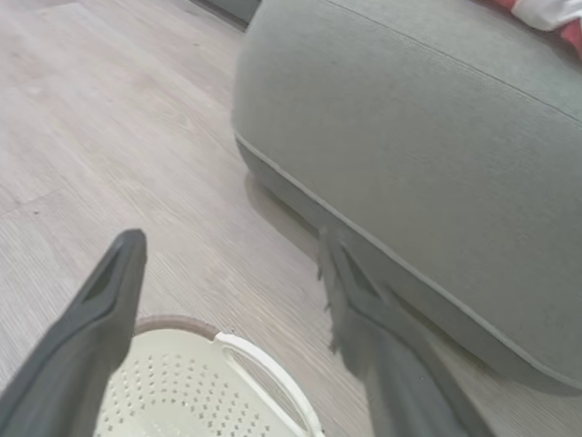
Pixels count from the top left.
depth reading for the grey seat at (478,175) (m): 0.448
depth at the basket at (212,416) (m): 0.459
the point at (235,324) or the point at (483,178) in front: point at (483,178)
